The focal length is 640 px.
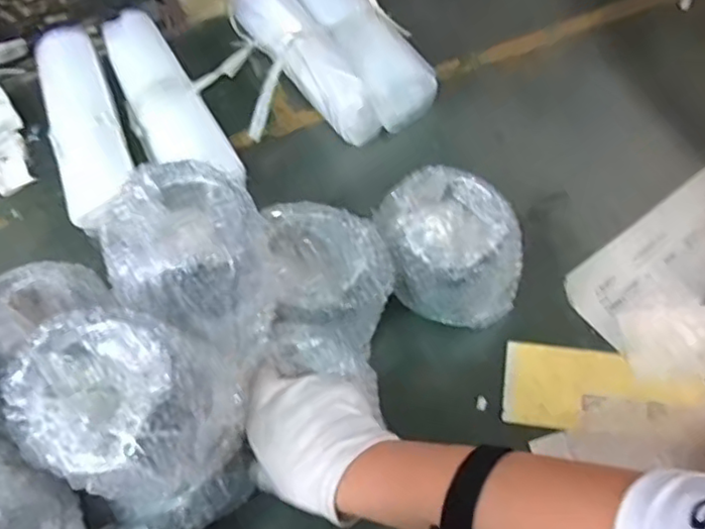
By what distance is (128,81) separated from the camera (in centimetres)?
74.0

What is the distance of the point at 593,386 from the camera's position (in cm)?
57.8

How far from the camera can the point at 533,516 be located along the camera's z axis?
0.318 meters

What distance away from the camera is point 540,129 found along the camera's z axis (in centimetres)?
72.3

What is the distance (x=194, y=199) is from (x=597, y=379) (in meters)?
0.390

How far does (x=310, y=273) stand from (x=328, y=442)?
17.8cm

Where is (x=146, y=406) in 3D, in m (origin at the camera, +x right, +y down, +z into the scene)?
(-0.117, 0.083, 0.374)

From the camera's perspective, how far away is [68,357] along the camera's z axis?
41.8 centimetres

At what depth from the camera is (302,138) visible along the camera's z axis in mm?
755

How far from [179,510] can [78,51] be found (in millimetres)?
516

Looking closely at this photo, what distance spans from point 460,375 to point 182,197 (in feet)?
0.971

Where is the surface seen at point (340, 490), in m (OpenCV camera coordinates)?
(-0.006, 0.143, 0.395)

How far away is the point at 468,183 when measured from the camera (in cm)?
58.3

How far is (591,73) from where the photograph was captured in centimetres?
75.0

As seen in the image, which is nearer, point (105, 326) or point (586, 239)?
point (105, 326)

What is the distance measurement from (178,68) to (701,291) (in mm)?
603

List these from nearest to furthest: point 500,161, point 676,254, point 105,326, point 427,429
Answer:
1. point 105,326
2. point 427,429
3. point 676,254
4. point 500,161

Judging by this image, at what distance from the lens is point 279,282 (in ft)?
1.805

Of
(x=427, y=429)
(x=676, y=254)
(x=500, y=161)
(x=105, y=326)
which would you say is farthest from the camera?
(x=500, y=161)

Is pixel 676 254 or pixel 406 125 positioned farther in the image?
pixel 406 125

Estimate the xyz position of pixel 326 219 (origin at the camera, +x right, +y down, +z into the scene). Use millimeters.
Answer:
(-20, -37, 577)

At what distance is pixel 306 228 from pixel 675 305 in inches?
14.46

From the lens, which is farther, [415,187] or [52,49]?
[52,49]
